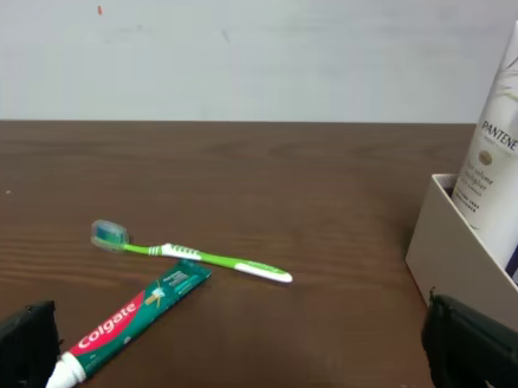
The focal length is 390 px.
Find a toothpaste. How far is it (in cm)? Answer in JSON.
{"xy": [92, 351], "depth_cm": 25.2}
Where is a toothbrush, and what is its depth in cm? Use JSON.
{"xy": [108, 233], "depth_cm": 35.6}
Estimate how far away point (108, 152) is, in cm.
53.3
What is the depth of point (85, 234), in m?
0.384
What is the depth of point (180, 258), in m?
0.352
